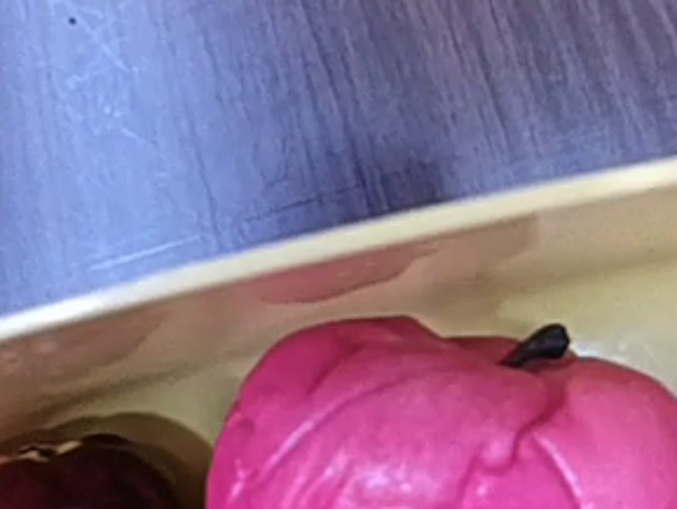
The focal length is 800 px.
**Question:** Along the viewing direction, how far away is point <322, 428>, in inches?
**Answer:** Point <322, 428> sits about 3.0in away.

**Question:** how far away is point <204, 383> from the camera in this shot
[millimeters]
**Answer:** Estimated at 176mm.

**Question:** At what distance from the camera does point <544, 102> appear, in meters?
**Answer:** About 0.171m.

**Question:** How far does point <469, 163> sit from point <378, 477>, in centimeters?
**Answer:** Estimated: 11.3cm.

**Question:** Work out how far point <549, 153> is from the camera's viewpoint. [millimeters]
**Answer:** Its depth is about 170mm.

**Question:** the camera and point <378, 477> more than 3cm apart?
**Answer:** Yes

